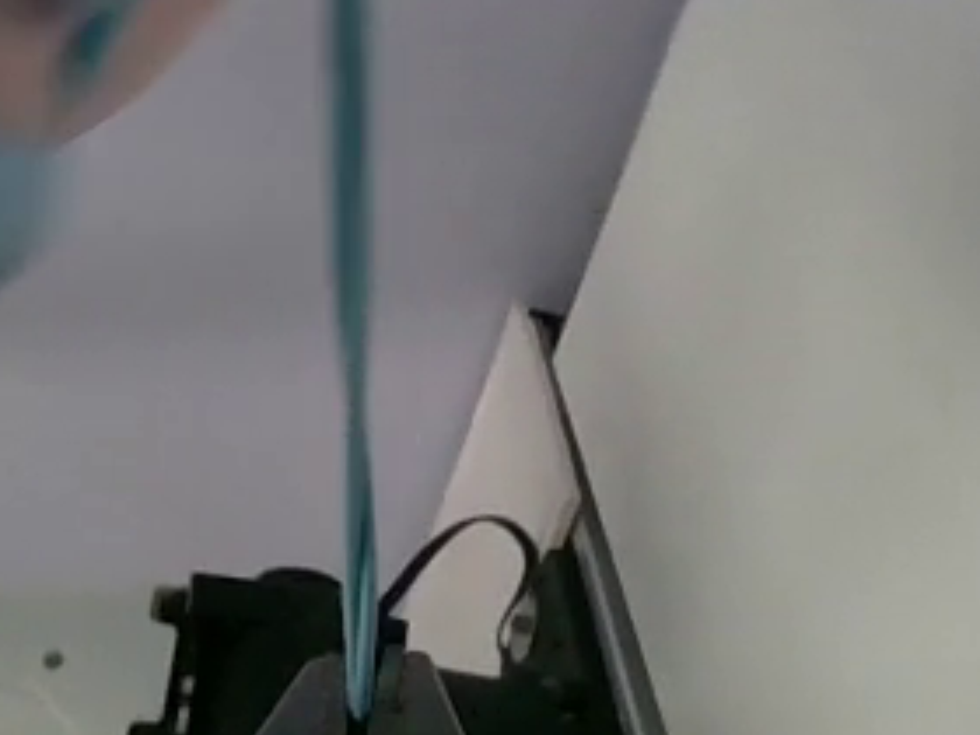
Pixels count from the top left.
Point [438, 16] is 7 centimetres above the tabletop.
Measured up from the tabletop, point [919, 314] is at 0 centimetres.
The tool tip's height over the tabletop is 13 centimetres.
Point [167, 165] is 18 centimetres above the tabletop.
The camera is 16 centimetres above the tabletop.
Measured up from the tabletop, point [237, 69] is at 15 centimetres.
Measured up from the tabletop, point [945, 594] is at 0 centimetres.
